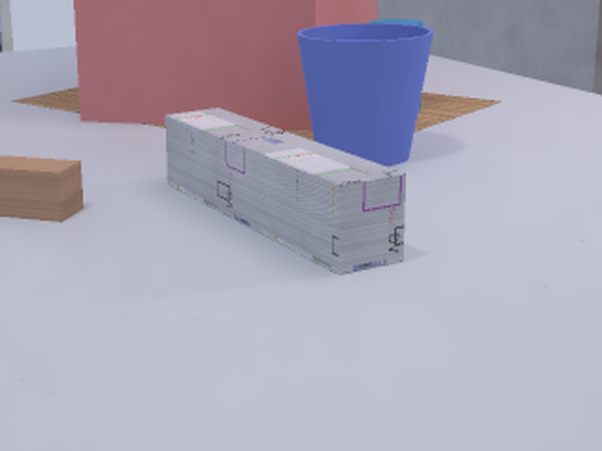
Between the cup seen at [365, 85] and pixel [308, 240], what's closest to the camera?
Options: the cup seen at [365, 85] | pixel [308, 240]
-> pixel [308, 240]
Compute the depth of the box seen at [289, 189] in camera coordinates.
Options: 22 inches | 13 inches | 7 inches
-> 22 inches
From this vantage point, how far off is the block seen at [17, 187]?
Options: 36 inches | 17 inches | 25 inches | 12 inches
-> 25 inches
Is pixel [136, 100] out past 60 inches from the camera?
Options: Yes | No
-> No
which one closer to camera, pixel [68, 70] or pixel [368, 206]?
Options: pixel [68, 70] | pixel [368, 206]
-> pixel [368, 206]
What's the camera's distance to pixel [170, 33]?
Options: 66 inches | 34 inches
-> 34 inches
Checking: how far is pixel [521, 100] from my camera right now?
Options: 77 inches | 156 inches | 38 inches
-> 38 inches
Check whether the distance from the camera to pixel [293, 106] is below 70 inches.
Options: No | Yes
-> Yes
